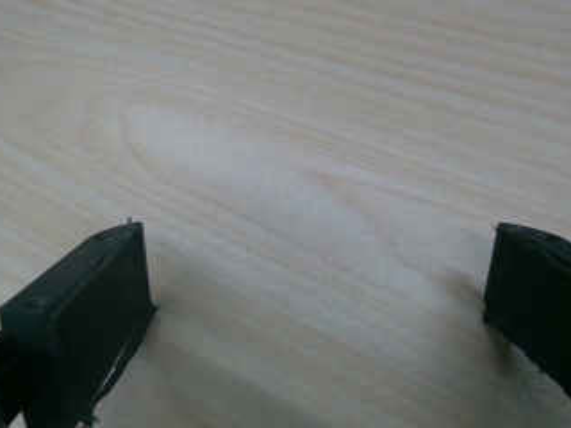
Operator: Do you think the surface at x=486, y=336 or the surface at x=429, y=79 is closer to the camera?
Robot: the surface at x=486, y=336
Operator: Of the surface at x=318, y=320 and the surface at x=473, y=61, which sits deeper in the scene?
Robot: the surface at x=473, y=61
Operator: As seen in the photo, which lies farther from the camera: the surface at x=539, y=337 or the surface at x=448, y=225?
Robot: the surface at x=448, y=225
